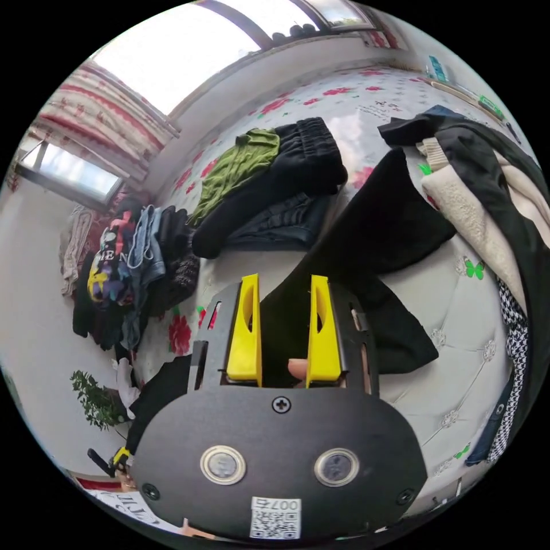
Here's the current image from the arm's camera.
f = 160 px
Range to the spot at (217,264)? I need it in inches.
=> I'd estimate 15.3 inches.
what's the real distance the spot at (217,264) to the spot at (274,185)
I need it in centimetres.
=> I'd say 24.5 centimetres.
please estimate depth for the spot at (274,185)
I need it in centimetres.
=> Maybe 22.5 centimetres.
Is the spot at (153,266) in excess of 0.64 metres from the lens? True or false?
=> false
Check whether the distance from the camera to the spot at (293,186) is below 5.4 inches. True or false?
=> false
